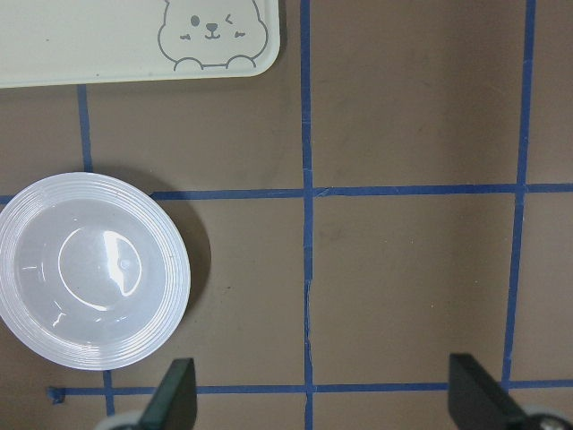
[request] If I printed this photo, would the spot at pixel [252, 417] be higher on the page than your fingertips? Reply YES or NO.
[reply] NO
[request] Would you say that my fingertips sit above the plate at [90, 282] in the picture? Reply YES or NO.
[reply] NO
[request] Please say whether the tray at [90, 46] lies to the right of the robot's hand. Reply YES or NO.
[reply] NO
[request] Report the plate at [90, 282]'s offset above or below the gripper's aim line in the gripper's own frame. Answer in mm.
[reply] down 56 millimetres
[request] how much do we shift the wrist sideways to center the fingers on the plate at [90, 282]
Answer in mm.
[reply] left 242 millimetres
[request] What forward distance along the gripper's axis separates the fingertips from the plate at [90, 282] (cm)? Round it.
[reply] 32 centimetres
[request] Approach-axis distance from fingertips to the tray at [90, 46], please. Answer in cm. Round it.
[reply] 31 centimetres
